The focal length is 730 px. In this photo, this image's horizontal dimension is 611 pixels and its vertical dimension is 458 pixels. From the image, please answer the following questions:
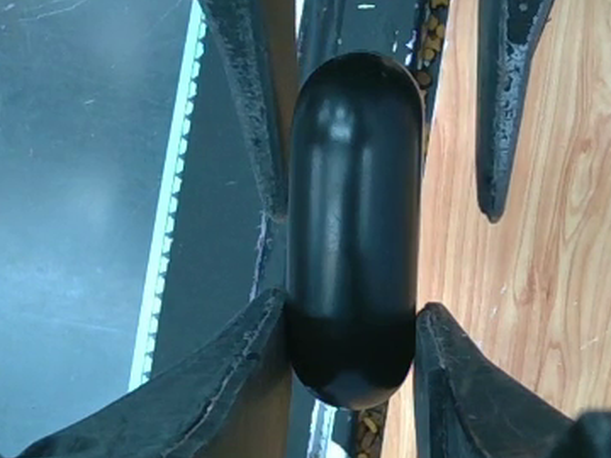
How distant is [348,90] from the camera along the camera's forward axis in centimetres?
12.6

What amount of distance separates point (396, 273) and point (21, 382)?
1.213 ft

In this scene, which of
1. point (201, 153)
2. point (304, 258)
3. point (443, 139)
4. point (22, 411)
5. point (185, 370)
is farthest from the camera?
point (22, 411)

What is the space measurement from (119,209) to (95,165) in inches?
1.19

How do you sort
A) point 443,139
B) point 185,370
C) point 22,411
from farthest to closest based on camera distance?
point 22,411
point 443,139
point 185,370

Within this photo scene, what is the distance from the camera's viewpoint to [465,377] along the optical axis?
0.319ft

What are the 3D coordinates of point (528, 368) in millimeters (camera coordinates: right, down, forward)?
(103, 65, 328)

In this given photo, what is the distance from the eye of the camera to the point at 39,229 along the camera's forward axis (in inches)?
17.26

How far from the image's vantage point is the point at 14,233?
1.462ft

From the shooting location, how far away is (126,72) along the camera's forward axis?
420 mm

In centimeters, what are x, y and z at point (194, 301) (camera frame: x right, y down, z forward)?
(-5.8, 3.8, 39.6)

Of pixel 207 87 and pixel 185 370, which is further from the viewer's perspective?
pixel 207 87

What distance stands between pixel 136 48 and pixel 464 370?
0.359 metres

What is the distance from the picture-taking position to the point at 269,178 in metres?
0.154

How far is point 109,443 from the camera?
0.080 metres

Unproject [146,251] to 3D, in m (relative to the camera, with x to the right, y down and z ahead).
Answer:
(-0.085, 0.012, 0.410)

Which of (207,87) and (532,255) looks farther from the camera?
(207,87)

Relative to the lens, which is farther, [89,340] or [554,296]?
[89,340]

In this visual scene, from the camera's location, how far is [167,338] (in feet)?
1.318

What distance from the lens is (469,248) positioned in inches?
13.46

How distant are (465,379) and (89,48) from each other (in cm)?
38.4

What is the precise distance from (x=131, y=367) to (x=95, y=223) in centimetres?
8.3
